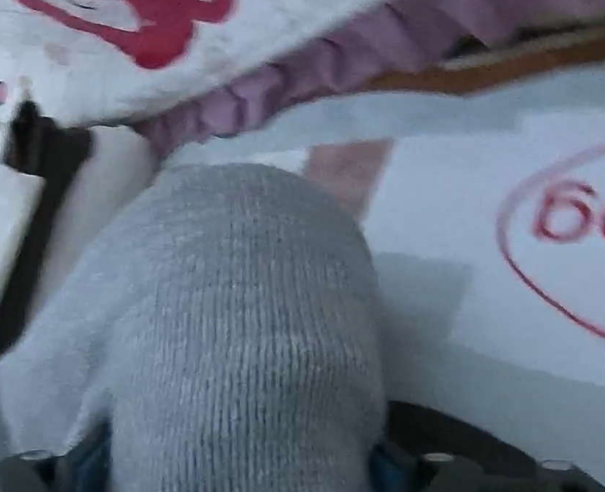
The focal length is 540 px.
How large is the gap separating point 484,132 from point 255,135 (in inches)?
7.82

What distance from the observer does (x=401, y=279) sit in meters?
0.231

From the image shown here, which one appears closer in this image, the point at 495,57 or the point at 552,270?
the point at 552,270

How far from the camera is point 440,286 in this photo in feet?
0.702

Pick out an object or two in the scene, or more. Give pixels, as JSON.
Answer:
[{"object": "grey sweater", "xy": [242, 329]}]

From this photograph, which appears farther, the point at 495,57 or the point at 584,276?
the point at 495,57

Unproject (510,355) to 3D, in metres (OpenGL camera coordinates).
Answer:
(0.073, -0.036, -0.177)

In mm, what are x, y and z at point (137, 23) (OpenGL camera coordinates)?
(-126, 182, -397)

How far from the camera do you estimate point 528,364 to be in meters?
0.170

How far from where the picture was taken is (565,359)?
0.161 metres

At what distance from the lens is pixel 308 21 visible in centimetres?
30.5

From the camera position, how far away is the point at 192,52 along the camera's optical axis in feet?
1.291

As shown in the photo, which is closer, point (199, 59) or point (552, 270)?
point (552, 270)

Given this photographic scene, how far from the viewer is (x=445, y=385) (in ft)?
0.620

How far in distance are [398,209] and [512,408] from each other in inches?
4.51

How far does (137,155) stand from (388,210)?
314 mm

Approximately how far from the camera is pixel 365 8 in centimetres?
27.2

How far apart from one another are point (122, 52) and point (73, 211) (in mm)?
151
